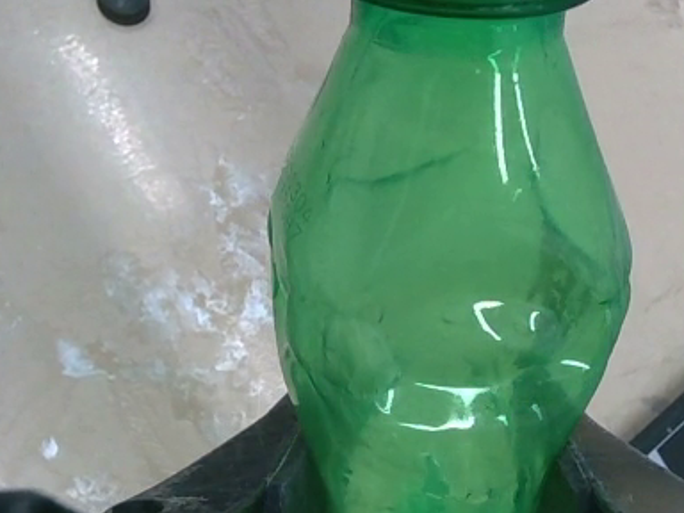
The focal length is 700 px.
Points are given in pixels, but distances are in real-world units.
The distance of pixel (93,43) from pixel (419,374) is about 0.411 meters.
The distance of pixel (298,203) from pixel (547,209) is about 0.032 meters.
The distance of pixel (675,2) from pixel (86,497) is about 0.568 meters.
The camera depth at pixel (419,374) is 0.086 meters.
